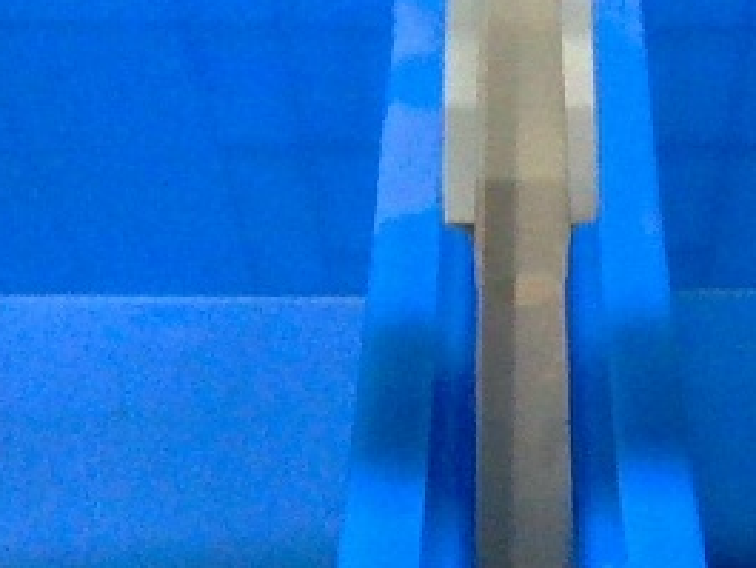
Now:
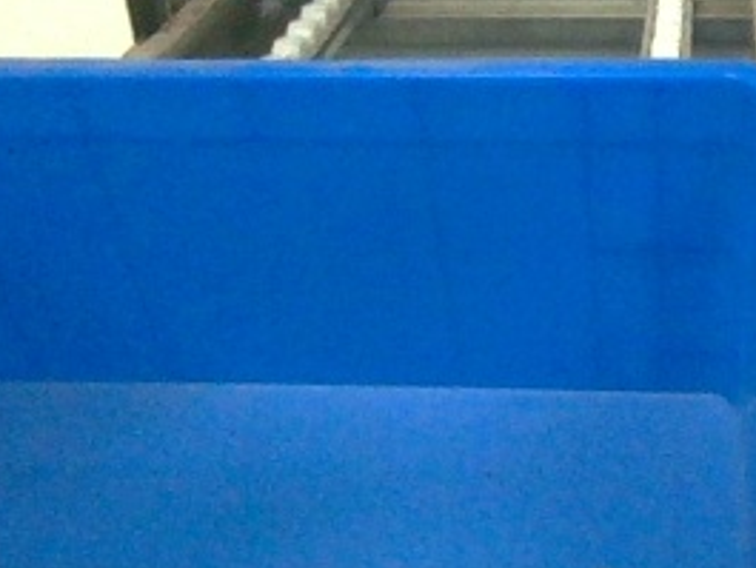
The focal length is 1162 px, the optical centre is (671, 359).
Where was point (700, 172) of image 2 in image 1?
[338, 63]
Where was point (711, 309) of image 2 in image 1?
[376, 212]
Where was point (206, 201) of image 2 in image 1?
out of view
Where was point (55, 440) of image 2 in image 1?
out of view
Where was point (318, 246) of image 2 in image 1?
out of view
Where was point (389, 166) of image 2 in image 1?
out of view
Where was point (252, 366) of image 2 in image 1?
out of view
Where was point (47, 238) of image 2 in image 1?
out of view
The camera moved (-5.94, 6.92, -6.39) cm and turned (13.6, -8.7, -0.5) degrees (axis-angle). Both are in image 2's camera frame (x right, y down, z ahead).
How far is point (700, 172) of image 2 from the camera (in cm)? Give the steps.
In image 1: (338, 63)
Lens distortion: small
Corrected for the turn = (338, 63) rotated by (-13.6, 8.7, 0.5) degrees = (531, 348)
Parallax in y = 348 - 172 = 176 px
Pixels from centre = 348 - 359 = -11 px
Depth = (focal length * move down - pixels from centre * move ahead) / parallax = (1162 * 6.92 - (-11) * (-6.39)) / 176 = (8041.04 - 70.29) / 176 = 7970.75 / 176 = 45.3 cm
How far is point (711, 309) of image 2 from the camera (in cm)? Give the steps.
In image 1: (376, 212)
Lens distortion: small
Corrected for the turn = (376, 212) rotated by (-13.6, 8.7, 0.5) degrees = (559, 488)
Parallax in y = 488 - 309 = 179 px
Pixels from centre = 488 - 359 = 129 px
Depth = (focal length * move down - pixels from centre * move ahead) / parallax = (1162 * 6.92 - 129 * (-6.39)) / 179 = (8041.04 - (-824.31)) / 179 = 8865.35 / 179 = 49.5 cm
